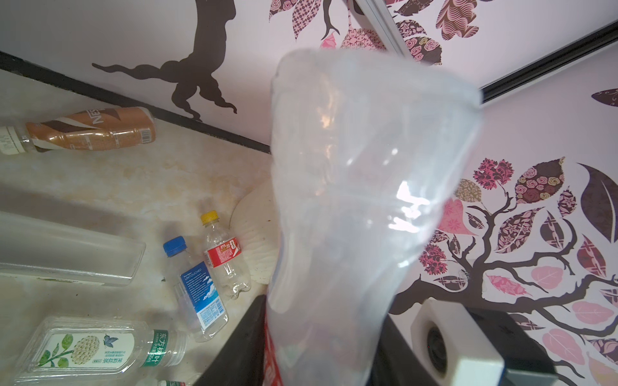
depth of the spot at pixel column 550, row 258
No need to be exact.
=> 51 cm
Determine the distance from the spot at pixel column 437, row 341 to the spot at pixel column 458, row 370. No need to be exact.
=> 2 cm
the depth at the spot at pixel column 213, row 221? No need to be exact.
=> 42 cm
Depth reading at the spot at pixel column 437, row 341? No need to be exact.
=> 11 cm
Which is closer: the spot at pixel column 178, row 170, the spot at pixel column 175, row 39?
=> the spot at pixel column 175, row 39
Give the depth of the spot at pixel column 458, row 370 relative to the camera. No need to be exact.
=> 10 cm
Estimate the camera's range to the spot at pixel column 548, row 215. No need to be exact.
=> 52 cm
